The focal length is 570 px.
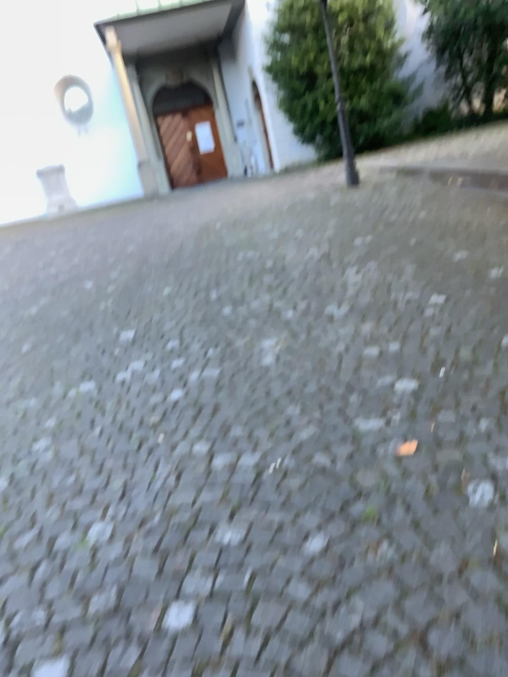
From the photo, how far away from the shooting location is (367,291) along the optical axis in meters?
3.98

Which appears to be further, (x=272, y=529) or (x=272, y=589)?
(x=272, y=529)

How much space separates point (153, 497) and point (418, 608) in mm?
1099

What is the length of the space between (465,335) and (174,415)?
156 centimetres

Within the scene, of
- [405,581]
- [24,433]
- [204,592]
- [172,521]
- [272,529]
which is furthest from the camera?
[24,433]

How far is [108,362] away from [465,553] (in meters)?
2.70

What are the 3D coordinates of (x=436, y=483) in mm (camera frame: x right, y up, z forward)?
(626, -521, 1928)

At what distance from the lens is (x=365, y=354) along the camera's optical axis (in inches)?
119

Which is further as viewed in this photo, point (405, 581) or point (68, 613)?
point (68, 613)

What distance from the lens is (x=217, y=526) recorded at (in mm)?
1967

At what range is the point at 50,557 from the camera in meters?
2.00

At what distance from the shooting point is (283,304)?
4125mm

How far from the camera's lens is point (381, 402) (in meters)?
2.53

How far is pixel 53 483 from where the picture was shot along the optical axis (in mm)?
2465

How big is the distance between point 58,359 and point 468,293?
9.25 feet

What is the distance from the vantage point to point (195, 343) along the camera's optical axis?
378cm

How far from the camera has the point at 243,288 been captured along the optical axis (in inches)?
187

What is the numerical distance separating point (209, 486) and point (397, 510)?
2.40ft

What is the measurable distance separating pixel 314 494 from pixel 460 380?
3.10 feet

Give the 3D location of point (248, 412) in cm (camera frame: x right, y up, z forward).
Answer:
(-2, -39, 271)

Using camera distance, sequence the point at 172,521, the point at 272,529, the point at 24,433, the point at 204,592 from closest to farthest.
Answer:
the point at 204,592
the point at 272,529
the point at 172,521
the point at 24,433

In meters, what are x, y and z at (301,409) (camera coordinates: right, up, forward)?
(0.23, -0.37, 2.62)

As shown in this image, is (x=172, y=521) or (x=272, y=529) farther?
(x=172, y=521)
